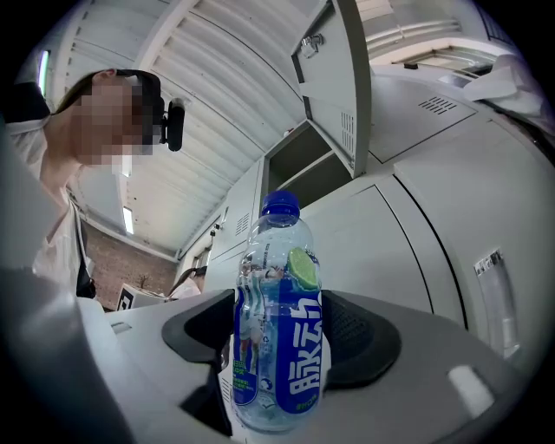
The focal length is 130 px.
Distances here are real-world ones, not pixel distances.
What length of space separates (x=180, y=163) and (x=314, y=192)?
2052mm

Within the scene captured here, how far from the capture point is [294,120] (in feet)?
4.16

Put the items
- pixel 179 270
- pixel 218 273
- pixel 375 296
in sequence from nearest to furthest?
pixel 375 296
pixel 218 273
pixel 179 270

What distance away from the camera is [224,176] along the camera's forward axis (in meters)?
1.83

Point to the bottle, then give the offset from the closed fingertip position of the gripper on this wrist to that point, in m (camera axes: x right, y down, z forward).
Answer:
(281, 329), offset (0.009, 0.006, -0.045)

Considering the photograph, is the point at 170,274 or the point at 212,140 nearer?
the point at 212,140

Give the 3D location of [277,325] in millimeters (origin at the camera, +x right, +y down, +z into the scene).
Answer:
(0, 58, 63)

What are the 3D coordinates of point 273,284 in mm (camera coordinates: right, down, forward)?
(-2, 37, 75)

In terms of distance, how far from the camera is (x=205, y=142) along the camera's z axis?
1.39m

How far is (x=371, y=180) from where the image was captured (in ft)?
0.54

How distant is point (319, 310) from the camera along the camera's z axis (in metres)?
0.08

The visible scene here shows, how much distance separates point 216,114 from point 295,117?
2.925 feet

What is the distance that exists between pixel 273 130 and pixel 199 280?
5.563 feet

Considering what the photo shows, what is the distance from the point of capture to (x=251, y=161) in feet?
5.50

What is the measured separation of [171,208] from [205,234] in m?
0.90

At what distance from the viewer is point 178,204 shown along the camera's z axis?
7.180 feet

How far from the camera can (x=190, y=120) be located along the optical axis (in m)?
1.14

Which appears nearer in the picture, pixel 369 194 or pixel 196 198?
pixel 369 194
